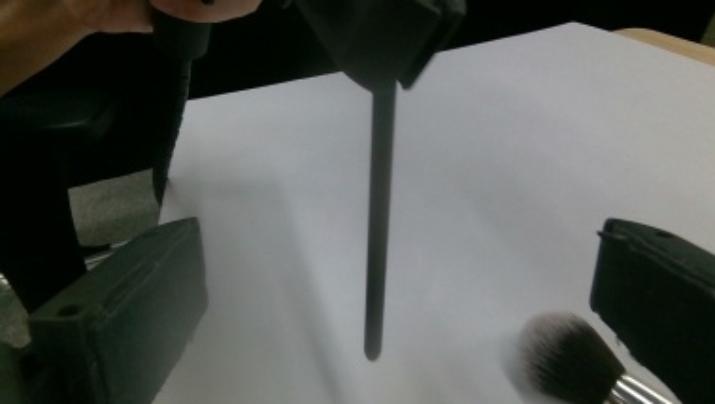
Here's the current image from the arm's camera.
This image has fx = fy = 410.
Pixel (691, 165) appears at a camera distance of 27.1 centimeters.
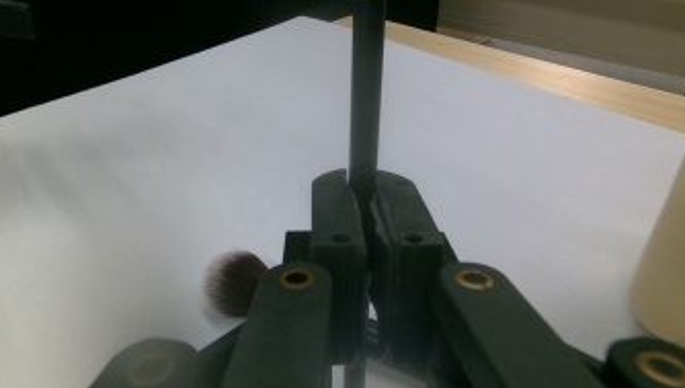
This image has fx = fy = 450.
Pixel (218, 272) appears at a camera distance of 22.3 centimeters.
